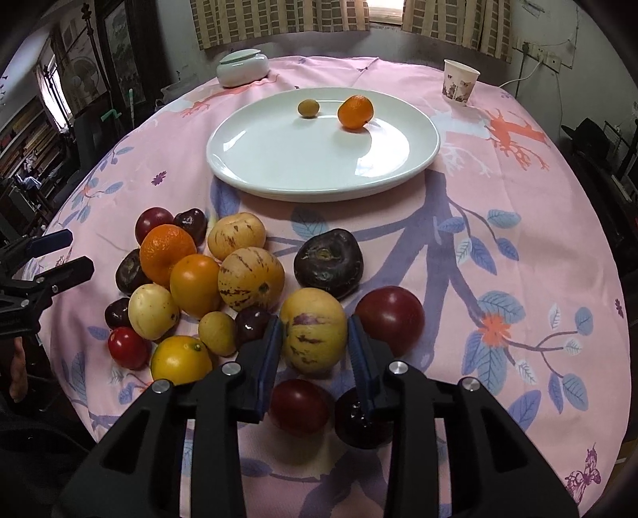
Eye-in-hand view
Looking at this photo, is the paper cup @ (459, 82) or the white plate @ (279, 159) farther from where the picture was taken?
paper cup
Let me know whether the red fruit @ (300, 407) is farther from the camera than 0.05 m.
yes
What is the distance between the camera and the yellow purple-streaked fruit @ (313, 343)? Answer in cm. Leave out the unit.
10.5
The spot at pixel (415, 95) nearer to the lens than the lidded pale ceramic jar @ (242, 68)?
yes
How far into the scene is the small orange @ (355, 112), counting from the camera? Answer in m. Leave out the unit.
0.241
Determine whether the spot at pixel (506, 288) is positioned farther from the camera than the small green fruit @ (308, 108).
no
